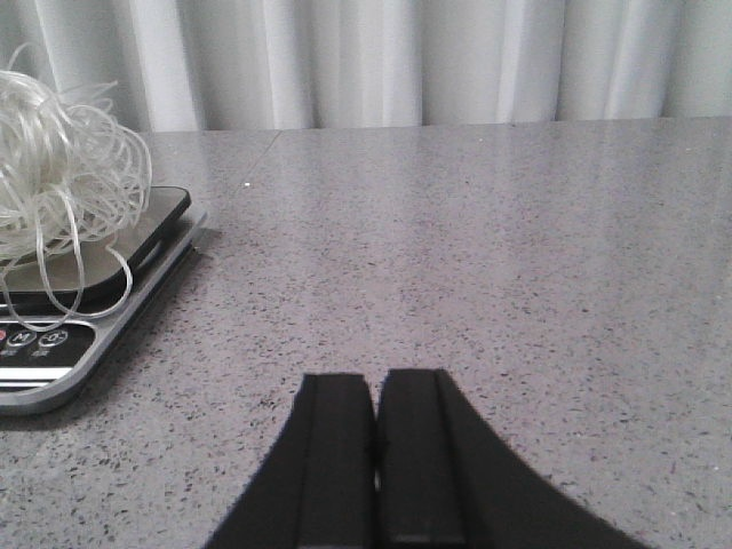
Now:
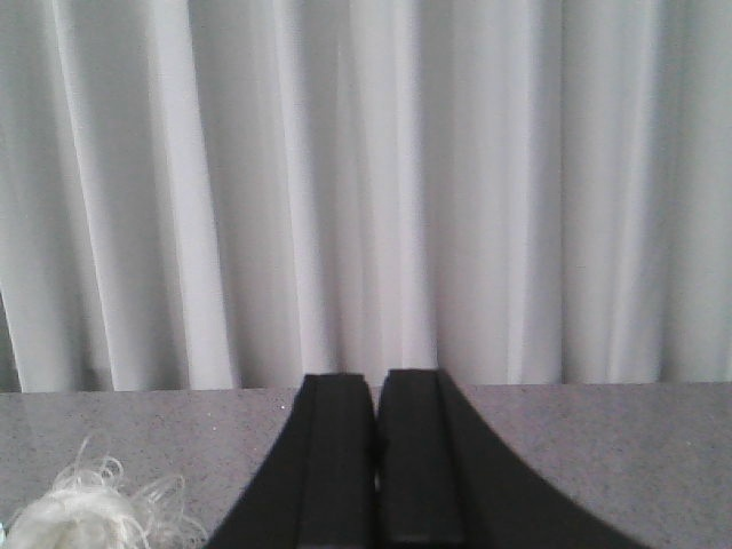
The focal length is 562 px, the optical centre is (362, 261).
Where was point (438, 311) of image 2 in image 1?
[424, 43]
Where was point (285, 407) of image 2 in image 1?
[255, 143]
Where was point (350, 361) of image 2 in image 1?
[327, 109]
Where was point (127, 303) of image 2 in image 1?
[72, 35]
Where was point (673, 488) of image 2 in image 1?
[671, 177]
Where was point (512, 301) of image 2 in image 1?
[508, 25]
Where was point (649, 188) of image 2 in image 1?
out of view
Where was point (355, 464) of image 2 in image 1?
on the gripper
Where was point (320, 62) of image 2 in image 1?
out of view
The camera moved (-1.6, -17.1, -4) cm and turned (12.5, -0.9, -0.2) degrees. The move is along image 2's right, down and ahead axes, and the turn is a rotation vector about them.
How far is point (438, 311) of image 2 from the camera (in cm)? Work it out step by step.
In image 1: (424, 43)
Lens distortion: small
Corrected for the turn = (424, 43) rotated by (-12.5, 0.9, 0.2) degrees = (430, 175)
Shift in y = 175 - 311 = -136 px
Pixels from centre = 175 - 261 = -86 px
Depth = (focal length * move down - pixels from centre * move ahead) / shift = (562 * (-17.1) - (-86) * (-4)) / (-136) = (-9610.2 - 344) / (-136) = -9954.2 / (-136) = 73.2 cm
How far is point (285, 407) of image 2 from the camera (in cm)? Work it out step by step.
In image 1: (255, 143)
Lens distortion: small
Corrected for the turn = (255, 143) rotated by (-12.5, 0.9, 0.2) degrees = (267, 267)
Shift in y = 267 - 407 = -140 px
Pixels from centre = 267 - 261 = 6 px
Depth = (focal length * move down - pixels from centre * move ahead) / shift = (562 * (-17.1) - 6 * (-4)) / (-140) = (-9610.2 - (-24)) / (-140) = -9586.2 / (-140) = 68.5 cm
